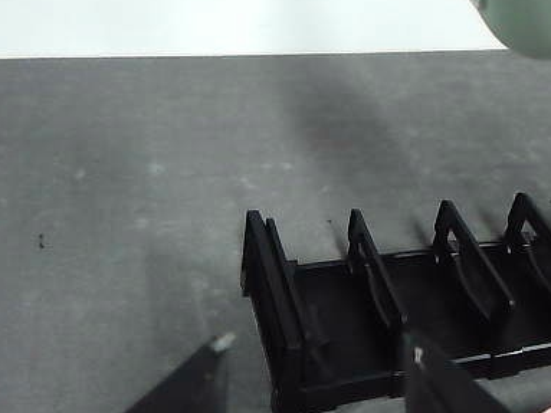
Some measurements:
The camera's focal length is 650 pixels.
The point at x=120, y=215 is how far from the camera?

Approximately 55.1 centimeters

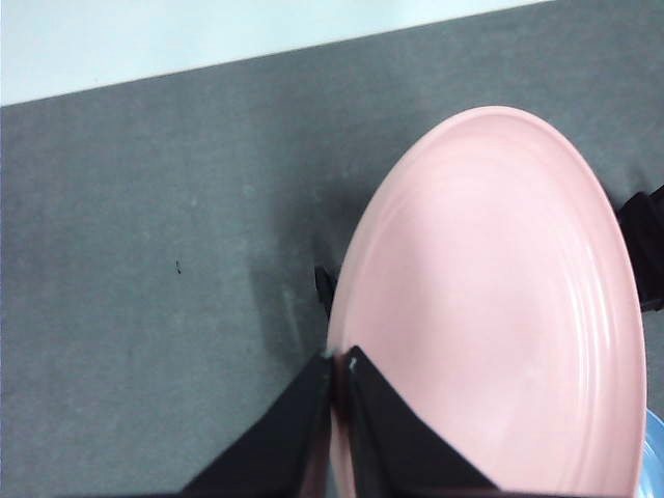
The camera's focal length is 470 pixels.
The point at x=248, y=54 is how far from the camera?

Approximately 64.7 centimeters

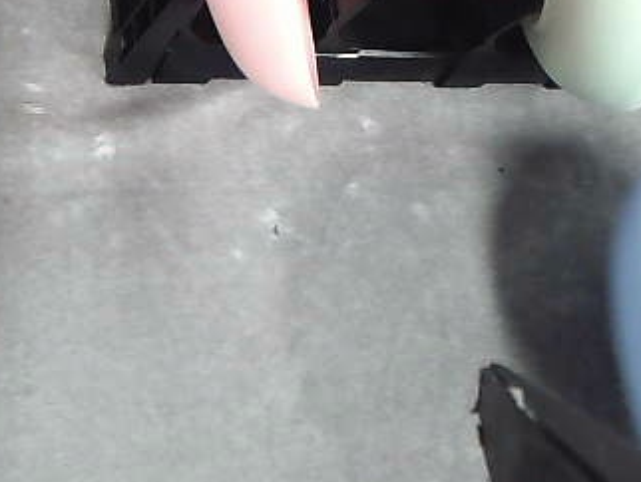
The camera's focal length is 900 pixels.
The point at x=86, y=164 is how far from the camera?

Approximately 33.7 centimeters

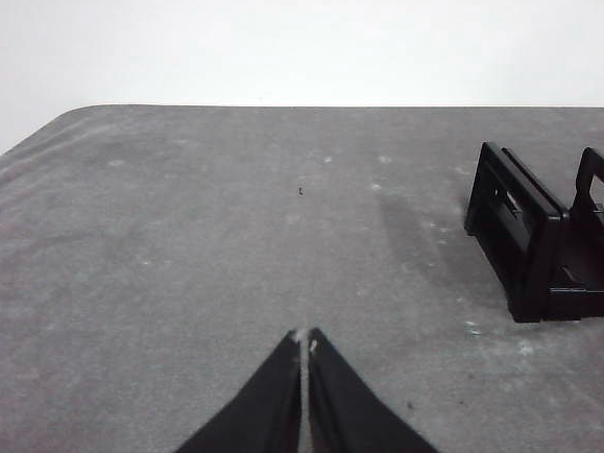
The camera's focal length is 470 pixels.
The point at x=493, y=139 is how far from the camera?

Approximately 58.5 centimeters

